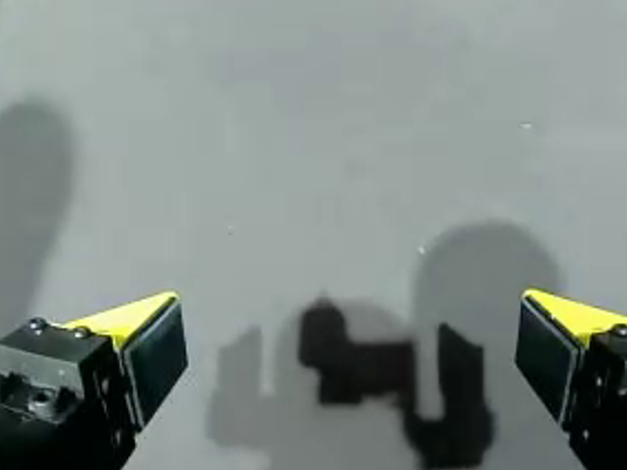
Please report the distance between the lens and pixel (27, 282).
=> Looks like 26.4 centimeters.
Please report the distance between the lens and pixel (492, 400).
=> Looks like 20.8 centimeters.
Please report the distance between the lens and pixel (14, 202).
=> Looks like 27.7 centimeters.
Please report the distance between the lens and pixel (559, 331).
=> Looks like 8.6 centimeters.
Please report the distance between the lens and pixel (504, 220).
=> Looks like 22.2 centimeters.
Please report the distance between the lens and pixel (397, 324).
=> Looks like 22.3 centimeters.
